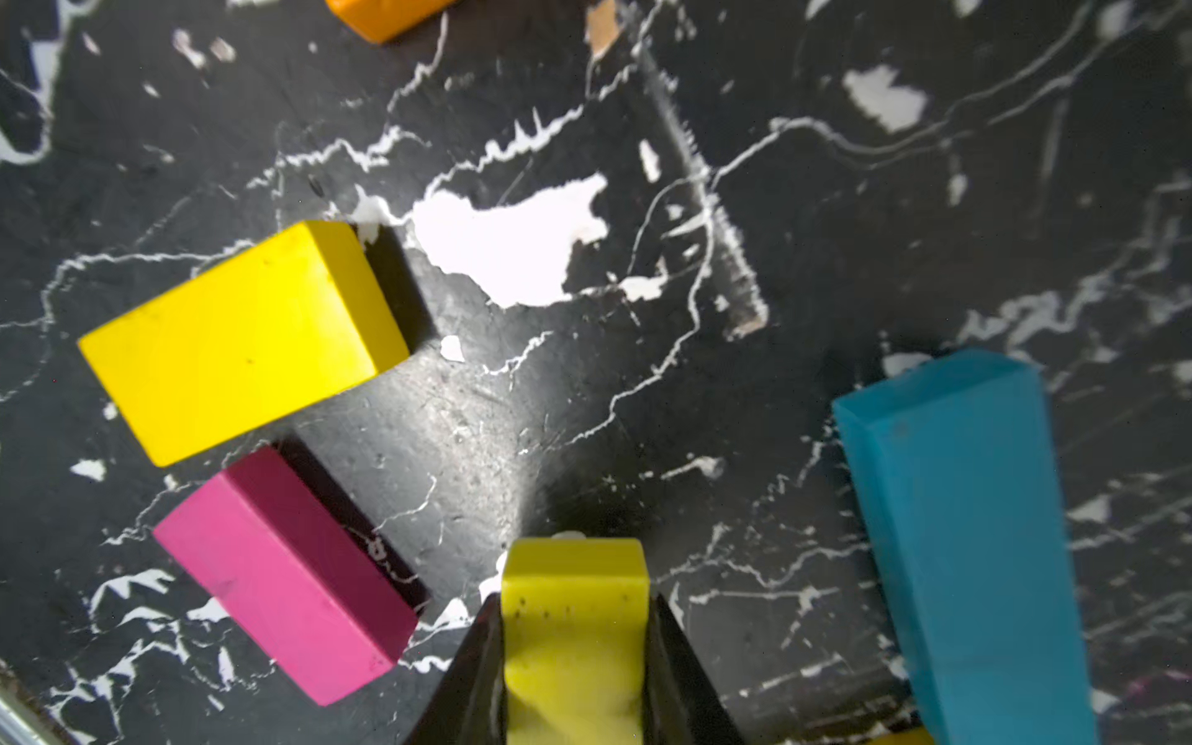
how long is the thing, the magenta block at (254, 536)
roughly 60 millimetres
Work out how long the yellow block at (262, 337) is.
roughly 63 millimetres
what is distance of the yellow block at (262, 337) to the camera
roughly 84 millimetres
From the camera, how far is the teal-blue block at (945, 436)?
roughly 76 millimetres
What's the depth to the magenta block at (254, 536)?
roughly 98 millimetres
